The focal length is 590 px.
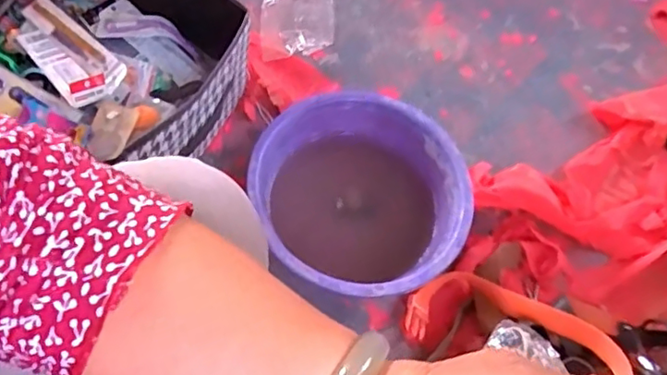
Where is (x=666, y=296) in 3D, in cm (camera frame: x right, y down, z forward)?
(47.7, 15.6, 89.7)

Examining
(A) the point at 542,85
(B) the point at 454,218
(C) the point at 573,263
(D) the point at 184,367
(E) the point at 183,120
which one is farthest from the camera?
(A) the point at 542,85

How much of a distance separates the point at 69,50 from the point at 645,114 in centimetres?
90.6

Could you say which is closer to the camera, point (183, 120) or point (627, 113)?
point (183, 120)

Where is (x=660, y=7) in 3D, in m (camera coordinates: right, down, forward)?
(0.617, -0.341, 1.157)

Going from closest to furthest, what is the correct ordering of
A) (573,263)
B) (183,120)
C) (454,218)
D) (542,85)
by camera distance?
(183,120), (454,218), (573,263), (542,85)

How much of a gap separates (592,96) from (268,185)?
0.615 meters

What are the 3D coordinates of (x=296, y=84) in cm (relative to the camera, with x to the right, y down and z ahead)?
(-6.2, -17.0, 96.8)

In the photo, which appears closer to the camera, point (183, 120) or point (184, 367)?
point (184, 367)

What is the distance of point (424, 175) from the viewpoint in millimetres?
847

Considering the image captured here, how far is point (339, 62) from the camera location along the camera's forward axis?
1.012m

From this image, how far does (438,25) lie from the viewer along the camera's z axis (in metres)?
1.076

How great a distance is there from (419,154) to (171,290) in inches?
24.91

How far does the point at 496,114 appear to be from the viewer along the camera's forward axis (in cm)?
103.2

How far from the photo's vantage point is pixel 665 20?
3.788ft

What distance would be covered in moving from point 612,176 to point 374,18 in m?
0.471

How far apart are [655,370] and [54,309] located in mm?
814

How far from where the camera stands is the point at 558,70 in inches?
42.64

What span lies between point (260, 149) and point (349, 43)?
1.057ft

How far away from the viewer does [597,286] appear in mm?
908

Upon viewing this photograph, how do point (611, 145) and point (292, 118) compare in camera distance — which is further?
point (611, 145)

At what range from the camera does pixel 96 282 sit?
0.240m

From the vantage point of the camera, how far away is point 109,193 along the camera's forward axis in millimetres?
265
